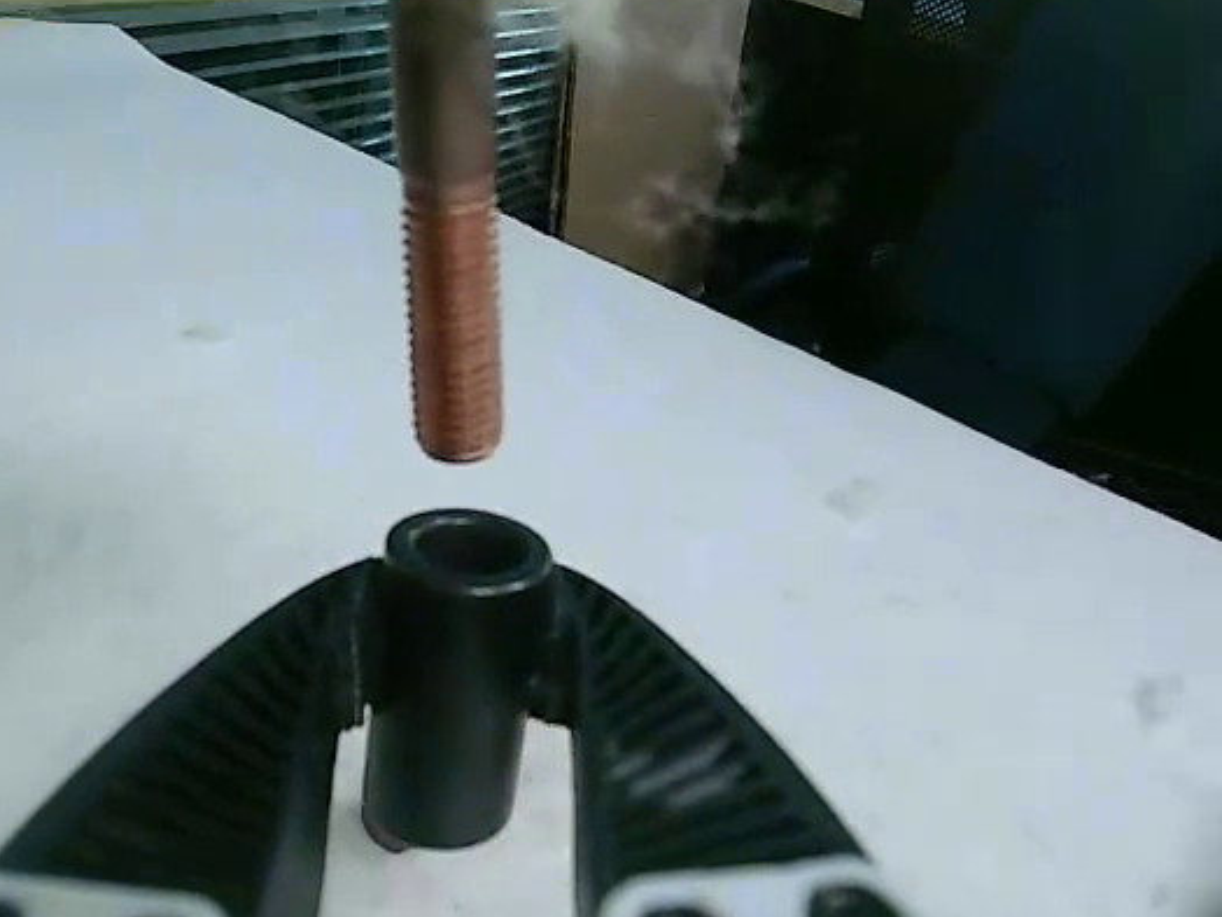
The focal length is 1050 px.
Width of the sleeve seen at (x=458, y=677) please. ~0.8 inches.
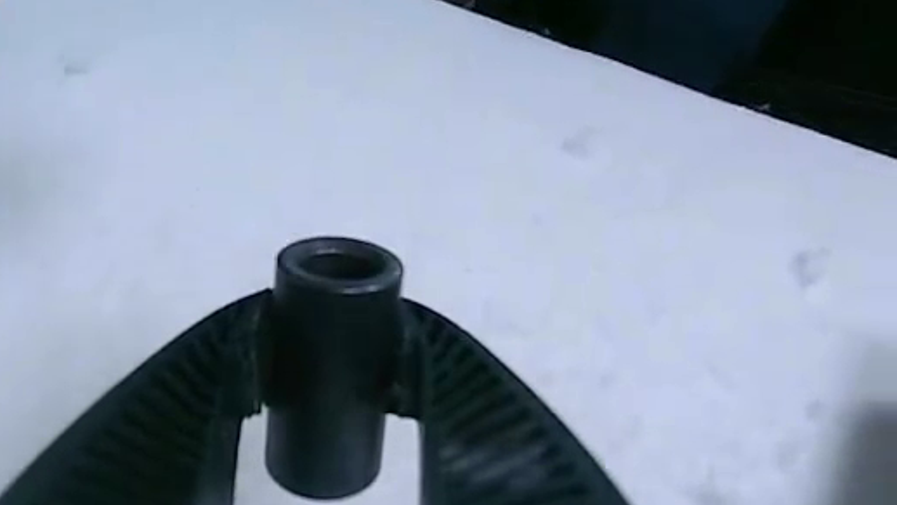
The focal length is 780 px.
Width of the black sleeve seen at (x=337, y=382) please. ~0.9 inches.
